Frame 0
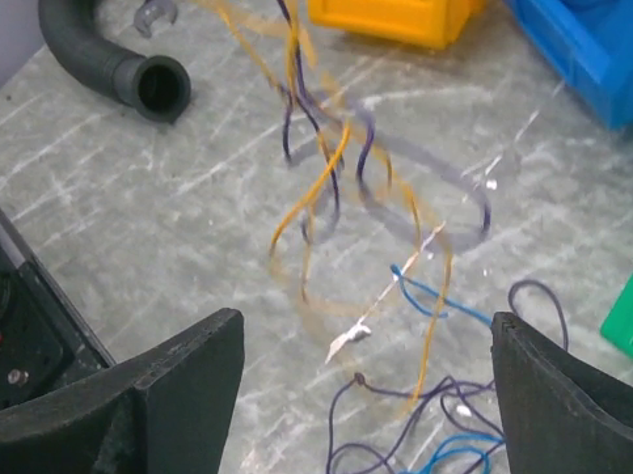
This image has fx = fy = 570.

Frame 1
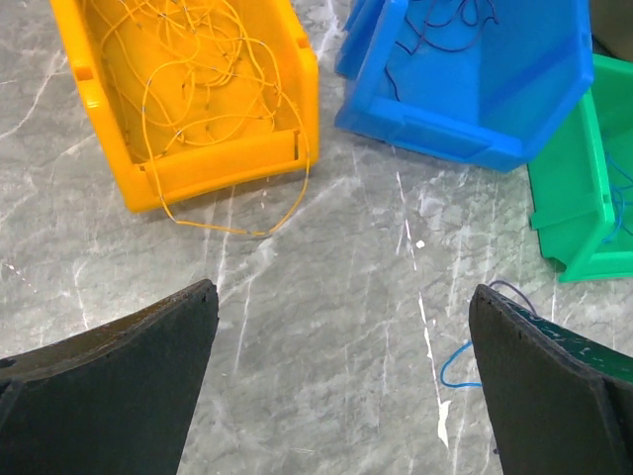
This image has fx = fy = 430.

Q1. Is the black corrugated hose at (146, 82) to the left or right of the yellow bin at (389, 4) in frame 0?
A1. left

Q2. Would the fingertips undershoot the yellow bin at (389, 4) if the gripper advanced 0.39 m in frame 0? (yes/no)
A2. no

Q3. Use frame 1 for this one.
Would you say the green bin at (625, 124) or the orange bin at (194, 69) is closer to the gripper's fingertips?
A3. the orange bin

